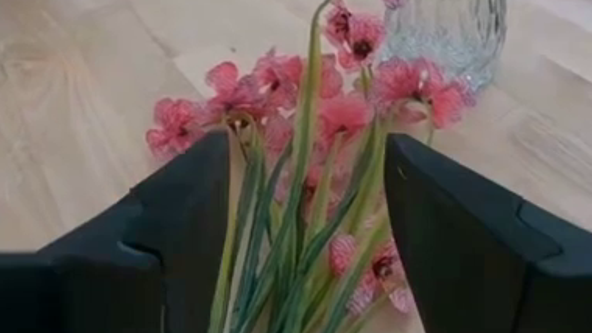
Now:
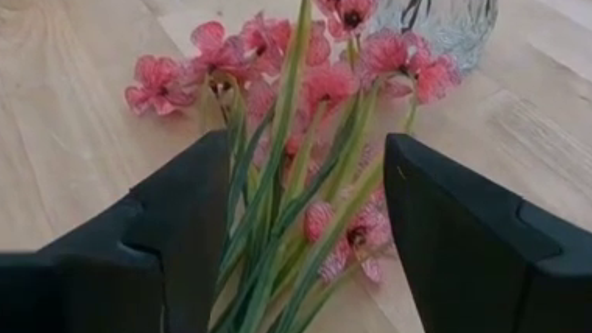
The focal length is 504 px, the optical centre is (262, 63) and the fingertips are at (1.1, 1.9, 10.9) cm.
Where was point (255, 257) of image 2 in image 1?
[283, 295]
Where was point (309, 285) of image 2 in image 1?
[338, 321]
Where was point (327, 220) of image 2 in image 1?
[352, 252]
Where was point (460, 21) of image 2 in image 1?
[470, 39]
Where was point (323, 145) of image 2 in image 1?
[342, 176]
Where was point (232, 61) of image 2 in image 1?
[248, 99]
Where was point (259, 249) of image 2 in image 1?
[286, 287]
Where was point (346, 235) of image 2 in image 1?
[372, 267]
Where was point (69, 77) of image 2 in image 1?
[91, 123]
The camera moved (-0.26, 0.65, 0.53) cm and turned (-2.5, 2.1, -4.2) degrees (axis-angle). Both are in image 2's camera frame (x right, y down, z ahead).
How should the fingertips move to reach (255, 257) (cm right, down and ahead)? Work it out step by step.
In image 1: (283, 295)
Lens distortion: small
Without the rotation = (283, 295) rotated by (2.5, -2.1, 4.2) degrees = (248, 269)
Parallax in y = 269 − 257 = 12 px
Pixels from centre = 269 − 63 = 206 px
Depth = (focal length × move down − pixels from centre × move ahead) ÷ parallax = (504 × 0.65 − 206 × 0.53) ÷ 12 = (327.6 − 109.18) ÷ 12 = 218.42 ÷ 12 = 18.2 cm
Right of the camera = (x − centre x) × depth ÷ focal length = (255 − 262) × 18.2 ÷ 504 = -0.3 cm
Down from the camera = (y − centre y) × depth ÷ focal length = (257 − 63) × 18.2 ÷ 504 = 7.0 cm
From the fingertips = (right, down, depth) − fingertips = (-0.3, 7.0, 18.2) − (1.1, 1.9, 10.9) = (-1.4, 5.1, 7.3) cm
Between the fingers? no
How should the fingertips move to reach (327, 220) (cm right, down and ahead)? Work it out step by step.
In image 1: (352, 252)
Lens distortion: small
Without the rotation = (352, 252) rotated by (2.5, -2.1, 4.2) degrees = (319, 232)
Parallax in y = 232 − 220 = 12 px
Pixels from centre = 232 − 63 = 169 px
Depth = (focal length × move down − pixels from centre × move ahead) ÷ parallax = (504 × 0.65 − 169 × 0.53) ÷ 12 = (327.6 − 89.57) ÷ 12 = 238.03 ÷ 12 = 19.8 cm
Right of the camera = (x − centre x) × depth ÷ focal length = (327 − 262) × 19.8 ÷ 504 = 2.6 cm
Down from the camera = (y − centre y) × depth ÷ focal length = (220 − 63) × 19.8 ÷ 504 = 6.2 cm
From the fingertips = (right, down, depth) − fingertips = (2.6, 6.2, 19.8) − (1.1, 1.9, 10.9) = (1.5, 4.3, 8.9) cm
Between the fingers? no
